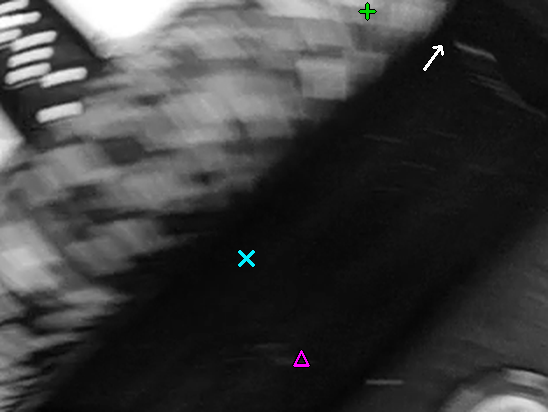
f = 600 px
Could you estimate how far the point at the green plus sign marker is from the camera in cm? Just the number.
12.3
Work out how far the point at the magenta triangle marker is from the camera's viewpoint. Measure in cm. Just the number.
13.9
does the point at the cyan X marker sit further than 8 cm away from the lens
Yes
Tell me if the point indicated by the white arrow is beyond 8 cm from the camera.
Yes
